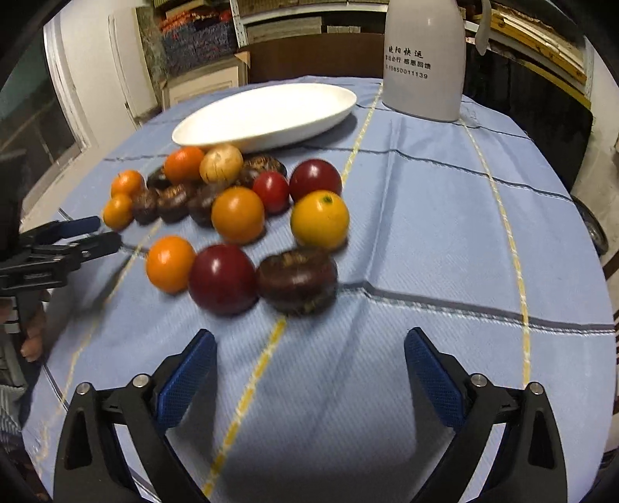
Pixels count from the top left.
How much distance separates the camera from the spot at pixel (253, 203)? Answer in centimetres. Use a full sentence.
From the look of it, the spot at pixel (253, 203) is 14.8 centimeters from the camera.

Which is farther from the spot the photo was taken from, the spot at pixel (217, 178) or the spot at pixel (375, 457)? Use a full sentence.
Comparing the spot at pixel (217, 178) with the spot at pixel (375, 457), the object at greater depth is the spot at pixel (217, 178).

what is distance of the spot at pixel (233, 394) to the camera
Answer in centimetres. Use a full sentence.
Along the camera's viewing axis, the spot at pixel (233, 394) is 10.4 centimeters out.

